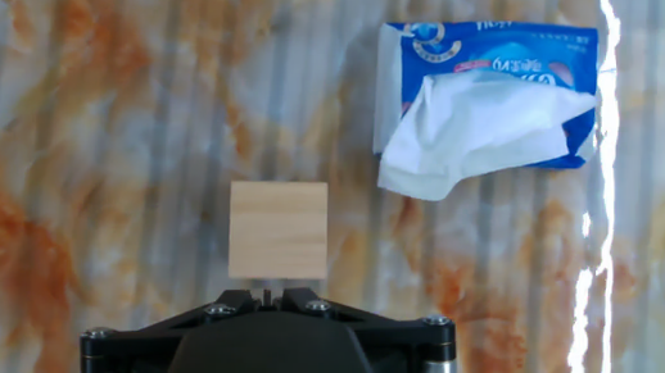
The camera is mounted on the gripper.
Q1. Does the small block at pixel (276, 208) fit in 1.3 inches of space side to side? Write 1 for yes and 0 for no.
A1. 0

Q2. Could you estimate how far the small block at pixel (276, 208) is from the camera? No need to be exact.
A2. about 14 inches

